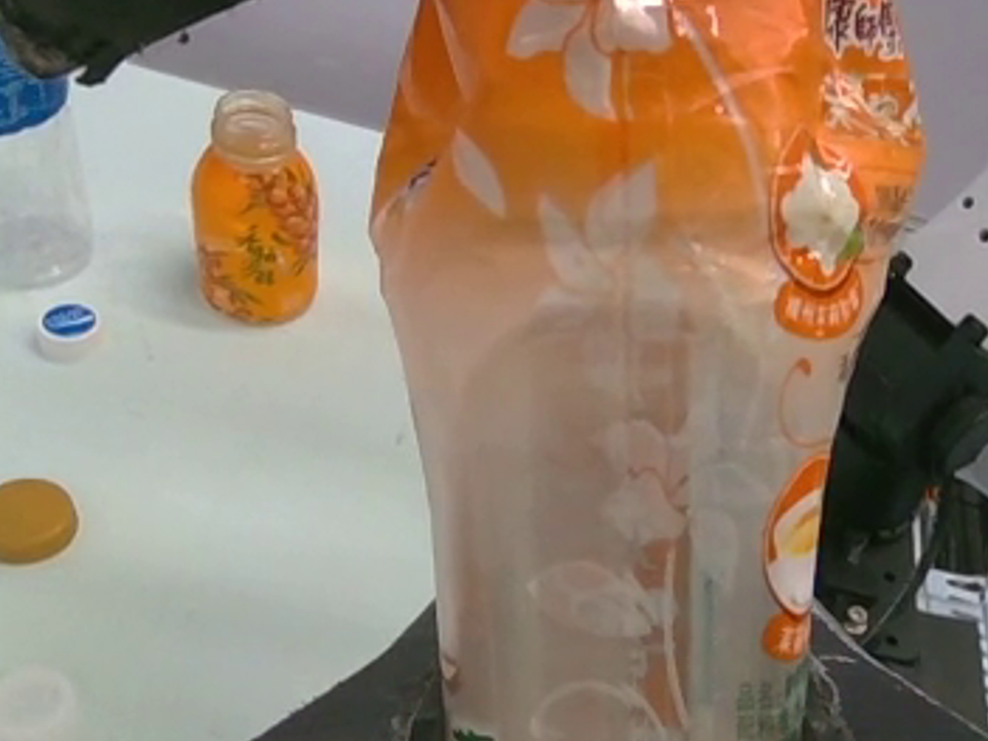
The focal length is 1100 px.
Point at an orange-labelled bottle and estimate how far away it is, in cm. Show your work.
Pixel: (254, 195)
Opposite edges: (254, 91), (254, 322)
Apparent size = 322 − 91 = 231 px
Real size ≈ 11.9 cm
Depth = focal length × real size ÷ apparent size = 1100 × 11.9 ÷ 231 = 56.7 cm
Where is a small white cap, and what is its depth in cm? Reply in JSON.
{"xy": [29, 708], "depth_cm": 42.2}
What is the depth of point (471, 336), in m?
0.086
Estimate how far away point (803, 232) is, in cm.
8.3
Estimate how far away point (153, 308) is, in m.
0.589
